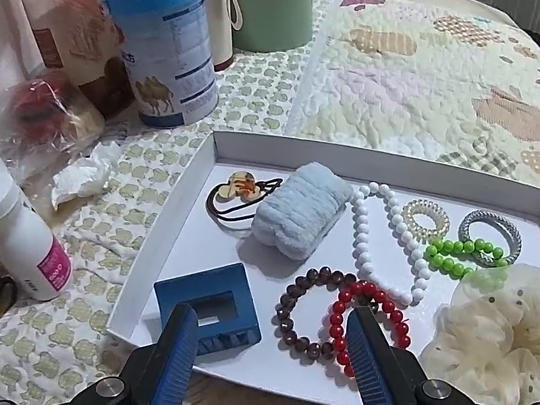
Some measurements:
the light-blue fluffy scrunchie width: 2.0 inches
Euclidean distance the light-blue fluffy scrunchie located at <294, 219> to the white tray located at <187, 241>: 3.8 inches
the white tray range from camera: 12.3 inches
